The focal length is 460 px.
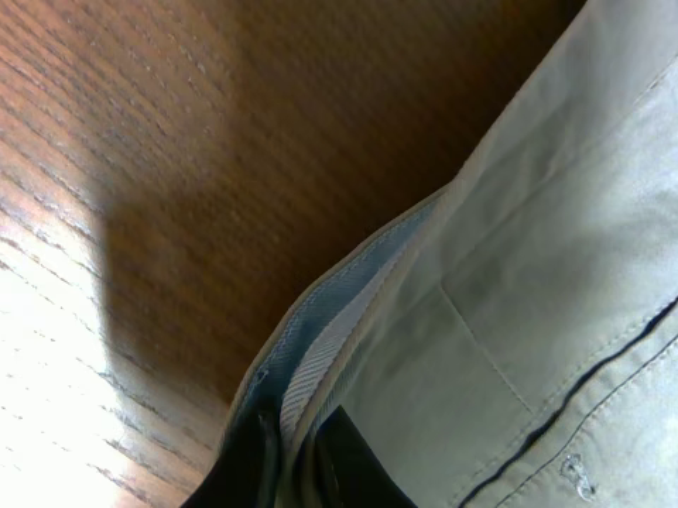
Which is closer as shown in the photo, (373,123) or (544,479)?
(373,123)

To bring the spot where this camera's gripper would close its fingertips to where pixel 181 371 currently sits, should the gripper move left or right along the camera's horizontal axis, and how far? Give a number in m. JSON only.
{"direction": "left", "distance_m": 0.031}

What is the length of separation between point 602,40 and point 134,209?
13.7 centimetres

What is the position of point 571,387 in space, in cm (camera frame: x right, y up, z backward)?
(8.1, -4.7, -16.7)

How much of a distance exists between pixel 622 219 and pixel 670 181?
0.020 m

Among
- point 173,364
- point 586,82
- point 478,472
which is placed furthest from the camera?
point 478,472

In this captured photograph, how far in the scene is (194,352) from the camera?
0.115 m

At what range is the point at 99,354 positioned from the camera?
107 millimetres

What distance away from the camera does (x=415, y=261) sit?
0.130 meters

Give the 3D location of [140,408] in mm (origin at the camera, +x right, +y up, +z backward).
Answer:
(-51, -40, -113)

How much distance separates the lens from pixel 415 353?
137mm

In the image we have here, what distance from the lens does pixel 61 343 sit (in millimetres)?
103

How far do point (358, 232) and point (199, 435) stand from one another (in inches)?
2.73

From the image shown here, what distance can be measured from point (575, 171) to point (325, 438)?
11.6 centimetres

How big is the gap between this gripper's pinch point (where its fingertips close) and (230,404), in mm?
34

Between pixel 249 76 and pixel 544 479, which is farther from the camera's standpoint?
pixel 544 479

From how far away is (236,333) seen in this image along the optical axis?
0.118 m

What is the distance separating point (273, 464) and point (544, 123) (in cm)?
11.9

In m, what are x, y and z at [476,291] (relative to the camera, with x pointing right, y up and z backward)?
(0.041, -0.011, -0.141)

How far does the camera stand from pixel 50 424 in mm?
106

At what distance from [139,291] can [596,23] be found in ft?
0.480

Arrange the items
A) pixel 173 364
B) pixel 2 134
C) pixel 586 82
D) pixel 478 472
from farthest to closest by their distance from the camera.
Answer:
pixel 478 472, pixel 586 82, pixel 173 364, pixel 2 134

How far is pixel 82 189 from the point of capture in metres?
0.098

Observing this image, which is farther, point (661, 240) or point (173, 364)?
point (661, 240)

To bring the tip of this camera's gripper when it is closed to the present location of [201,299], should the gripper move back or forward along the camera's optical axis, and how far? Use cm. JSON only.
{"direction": "forward", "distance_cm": 1.8}

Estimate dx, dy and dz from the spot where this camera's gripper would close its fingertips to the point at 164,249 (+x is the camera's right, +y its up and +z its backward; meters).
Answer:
(-0.032, 0.035, -0.013)

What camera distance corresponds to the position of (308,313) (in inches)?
4.67
